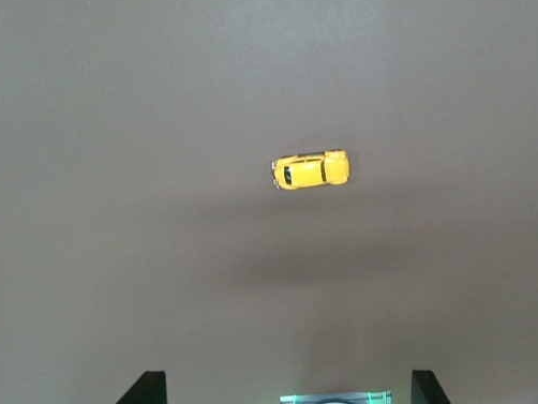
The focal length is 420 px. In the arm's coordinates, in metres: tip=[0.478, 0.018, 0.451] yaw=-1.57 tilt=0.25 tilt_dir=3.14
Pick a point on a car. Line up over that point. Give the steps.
Car: at (324, 167)
Where the gripper would land: (307, 162)
Error right in the image ≈ 0.023 m
Error up in the image ≈ -0.008 m
Image right, in the arm's axes = (cos(yaw), sin(yaw)) = (cos(-1.57), sin(-1.57)) = (0.001, -1.000)
Image up, in the arm's axes = (-sin(yaw), cos(yaw)) = (1.000, 0.001)
Move = error right × image right + error up × image up = 0.023 × (0.001, -1.000) + (-0.008) × (1.000, 0.001) = (-0.008, -0.023) m
New position = tip + move = (0.478, 0.018) + (-0.008, -0.023) = (0.470, -0.005) m
Distance to move = √((-0.008)² + (-0.023)²) = 0.024 m
Lined up already (within 0.02 m)? 0.024 ≥ 0.02, so no
